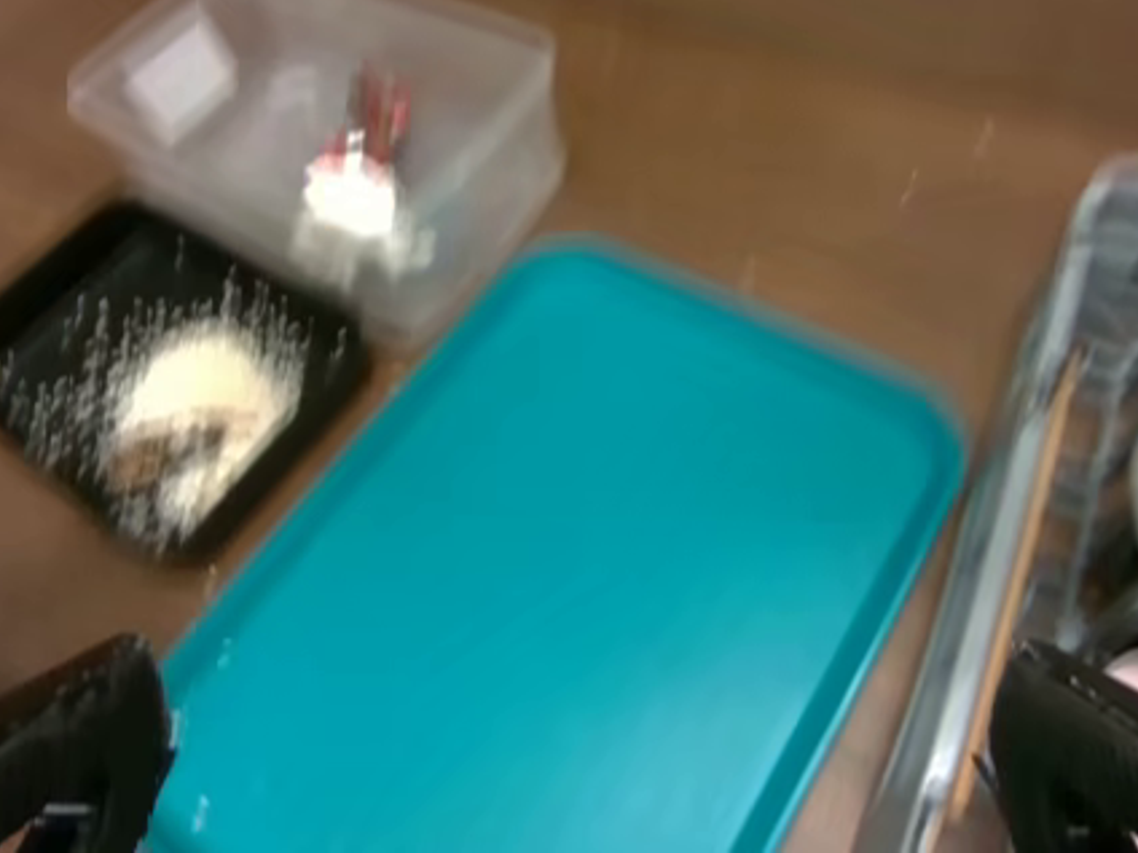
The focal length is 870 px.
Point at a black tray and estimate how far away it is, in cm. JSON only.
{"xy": [132, 264], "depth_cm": 64.8}
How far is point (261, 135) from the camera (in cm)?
71.4
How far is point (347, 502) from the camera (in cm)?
50.9
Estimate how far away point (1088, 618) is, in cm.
39.7
